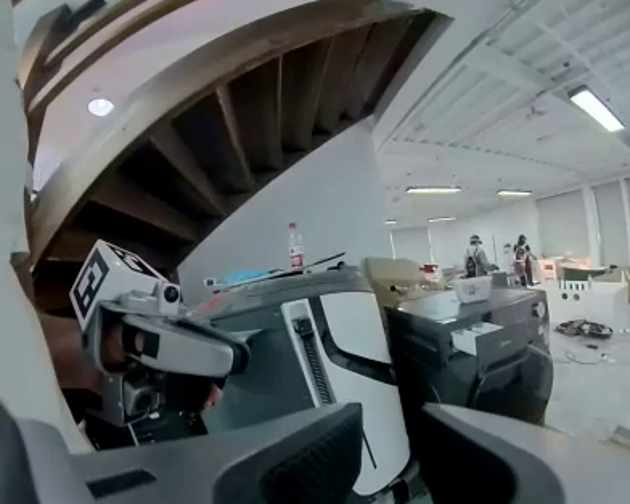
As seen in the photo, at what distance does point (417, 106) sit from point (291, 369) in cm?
221.6

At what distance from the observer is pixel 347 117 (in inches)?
83.25

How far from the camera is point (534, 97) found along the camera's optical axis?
4.734 feet

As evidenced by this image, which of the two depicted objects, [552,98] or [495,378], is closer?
[495,378]

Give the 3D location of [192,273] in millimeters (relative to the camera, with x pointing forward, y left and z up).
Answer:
(1884, 953, -145)

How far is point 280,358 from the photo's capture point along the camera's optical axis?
63.1cm

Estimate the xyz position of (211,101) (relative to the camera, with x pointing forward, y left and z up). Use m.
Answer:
(0.887, 0.416, 0.567)

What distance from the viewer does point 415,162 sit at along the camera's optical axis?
141.98 inches

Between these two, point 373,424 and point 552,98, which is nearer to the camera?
point 373,424

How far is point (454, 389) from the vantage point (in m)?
0.625

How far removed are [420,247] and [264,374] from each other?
17.030ft

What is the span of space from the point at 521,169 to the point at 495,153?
1.103 meters

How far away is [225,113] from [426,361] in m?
1.291

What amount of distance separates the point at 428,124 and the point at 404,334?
8.697 feet

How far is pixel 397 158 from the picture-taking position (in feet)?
11.179

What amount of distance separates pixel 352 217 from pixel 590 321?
344.5 centimetres

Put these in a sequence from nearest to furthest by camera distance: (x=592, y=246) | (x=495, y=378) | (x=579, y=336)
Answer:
1. (x=495, y=378)
2. (x=579, y=336)
3. (x=592, y=246)

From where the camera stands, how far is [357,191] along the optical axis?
2180 mm

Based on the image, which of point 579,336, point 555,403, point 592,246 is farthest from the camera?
point 592,246

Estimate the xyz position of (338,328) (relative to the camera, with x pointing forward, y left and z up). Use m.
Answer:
(0.704, -0.064, -0.228)

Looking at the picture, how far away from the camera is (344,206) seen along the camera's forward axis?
214.9 cm

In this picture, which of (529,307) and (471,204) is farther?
(471,204)

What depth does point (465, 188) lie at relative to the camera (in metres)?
4.516
